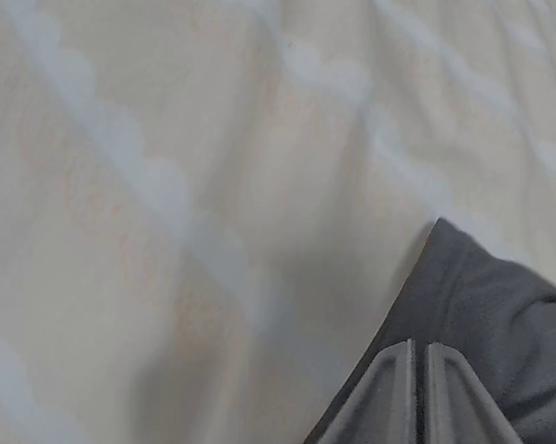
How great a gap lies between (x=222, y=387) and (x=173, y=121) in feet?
0.282

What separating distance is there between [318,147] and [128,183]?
0.214 ft

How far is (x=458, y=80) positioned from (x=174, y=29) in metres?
0.135

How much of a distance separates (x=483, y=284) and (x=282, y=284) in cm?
6.8

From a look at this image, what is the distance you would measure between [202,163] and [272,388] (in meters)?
0.073

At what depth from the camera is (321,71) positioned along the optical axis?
135mm

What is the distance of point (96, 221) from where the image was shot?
0.114 metres

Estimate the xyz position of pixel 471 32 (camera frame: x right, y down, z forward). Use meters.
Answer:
(0.107, -0.112, 0.166)

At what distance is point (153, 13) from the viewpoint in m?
0.137

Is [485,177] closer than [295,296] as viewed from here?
No

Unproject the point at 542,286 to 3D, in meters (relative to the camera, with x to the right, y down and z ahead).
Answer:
(0.095, 0.028, 0.107)

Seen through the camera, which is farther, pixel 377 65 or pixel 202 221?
pixel 377 65

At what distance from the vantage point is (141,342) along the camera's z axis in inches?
4.19

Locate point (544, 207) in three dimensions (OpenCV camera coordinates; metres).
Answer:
(0.128, -0.004, 0.139)

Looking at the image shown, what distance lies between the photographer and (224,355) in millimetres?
108

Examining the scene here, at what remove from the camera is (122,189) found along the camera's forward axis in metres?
0.117

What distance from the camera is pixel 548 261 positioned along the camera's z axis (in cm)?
13.1

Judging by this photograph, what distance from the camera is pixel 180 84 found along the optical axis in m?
0.129

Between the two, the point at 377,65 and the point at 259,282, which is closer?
the point at 259,282

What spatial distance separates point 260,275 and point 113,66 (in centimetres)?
9.3

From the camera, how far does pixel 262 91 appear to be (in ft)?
0.430
